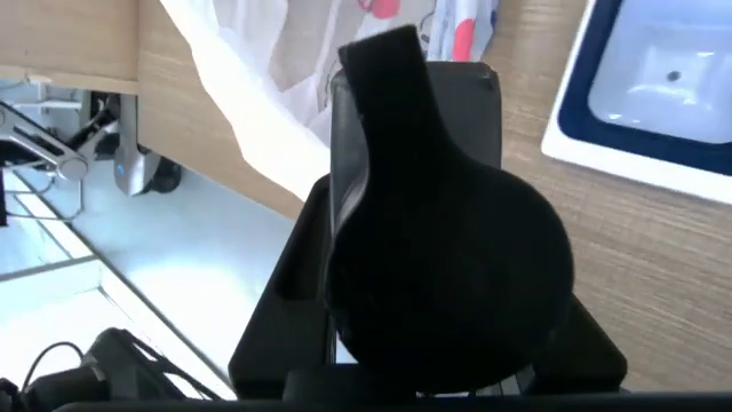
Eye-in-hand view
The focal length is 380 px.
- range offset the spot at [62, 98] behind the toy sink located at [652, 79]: 1869 mm
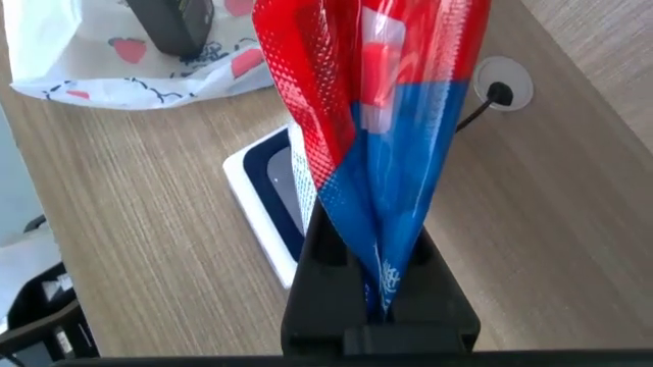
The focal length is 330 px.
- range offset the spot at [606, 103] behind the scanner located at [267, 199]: 104 mm
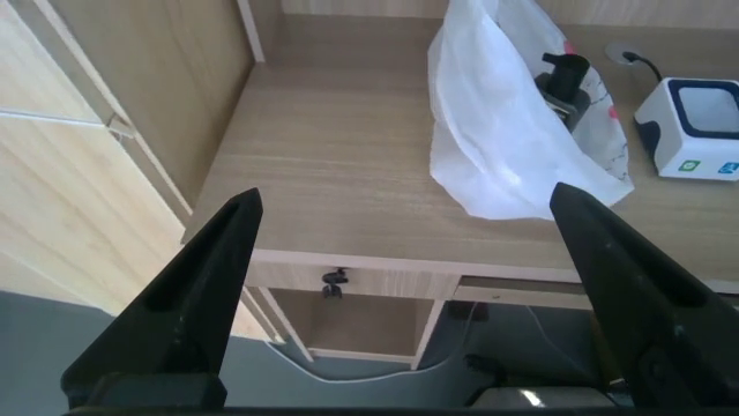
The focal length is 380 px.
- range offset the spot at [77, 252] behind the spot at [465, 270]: 248 mm
